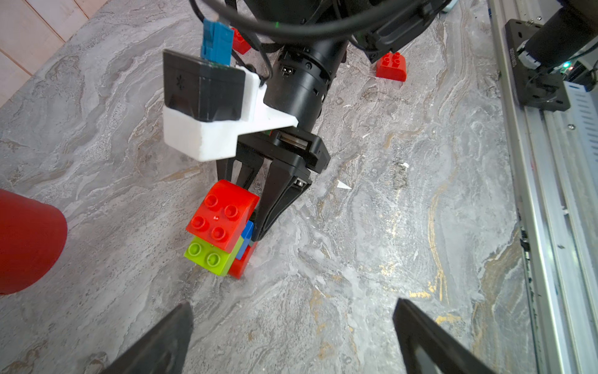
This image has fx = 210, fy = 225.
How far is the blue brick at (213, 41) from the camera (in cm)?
10.9
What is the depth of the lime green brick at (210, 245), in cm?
14.6
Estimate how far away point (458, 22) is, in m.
0.401
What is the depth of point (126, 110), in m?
0.295
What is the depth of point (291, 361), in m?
0.199
